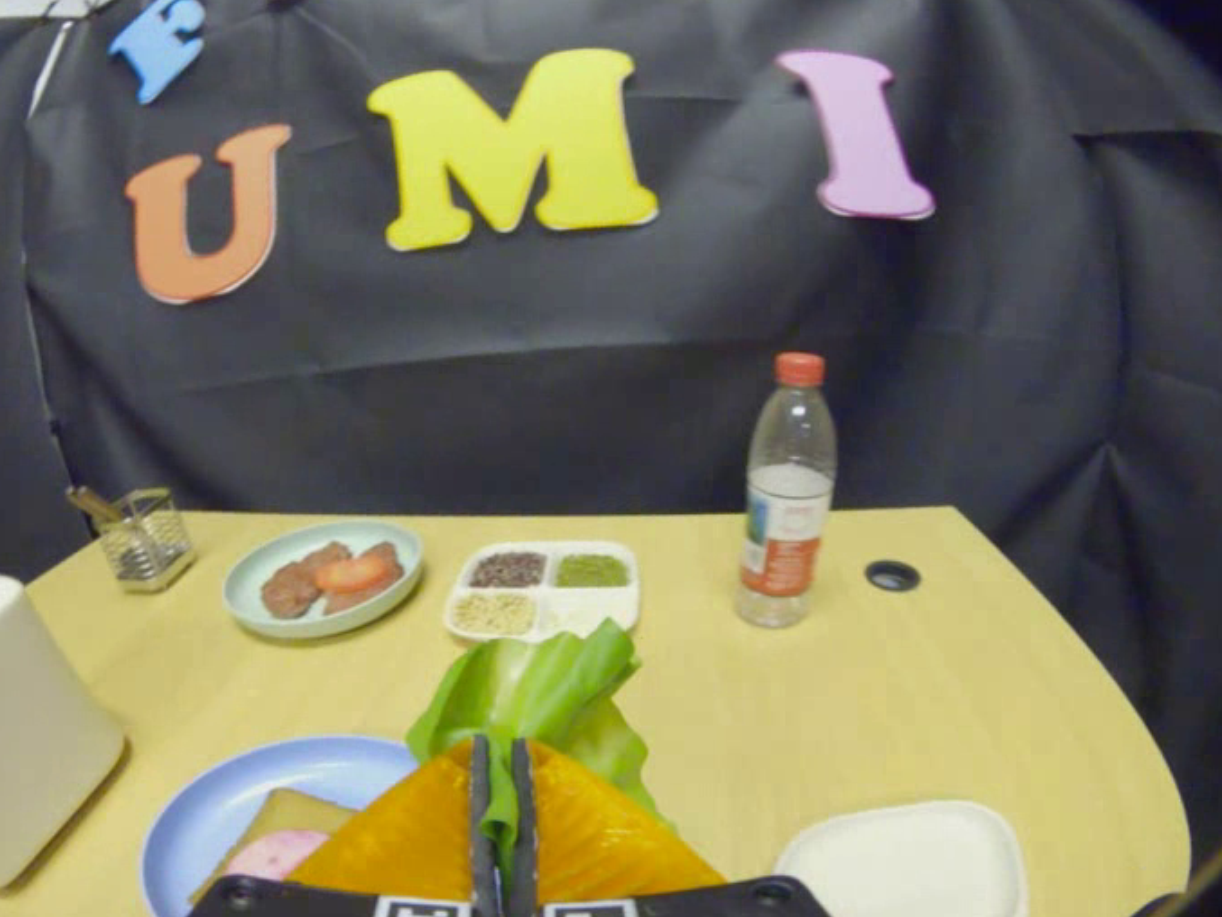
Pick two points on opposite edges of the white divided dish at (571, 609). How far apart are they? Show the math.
Physical size ~ 16.0 cm
Edges: (452, 591), (639, 591)
Size in pixels = 639 - 452 = 187 px
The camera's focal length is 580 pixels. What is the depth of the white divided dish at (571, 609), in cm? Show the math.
Distance = focal length * physical size / size in pixels = 580 * 16.0 / 187 = 49.6 cm
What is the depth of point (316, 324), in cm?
75.0
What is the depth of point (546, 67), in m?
0.57
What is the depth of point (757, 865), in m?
0.21
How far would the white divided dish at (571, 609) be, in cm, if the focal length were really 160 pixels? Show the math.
Distance = focal length * physical size / size in pixels = 160 * 16.0 / 187 = 13.7 cm
